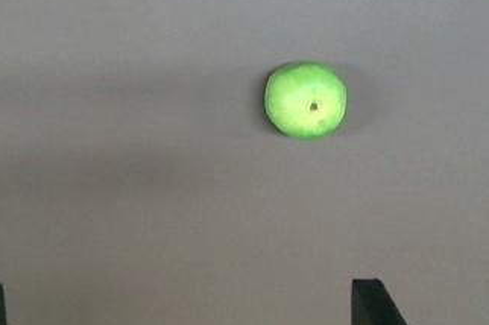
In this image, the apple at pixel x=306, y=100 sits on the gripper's right.
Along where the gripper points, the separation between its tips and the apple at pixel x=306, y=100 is 382 millimetres.
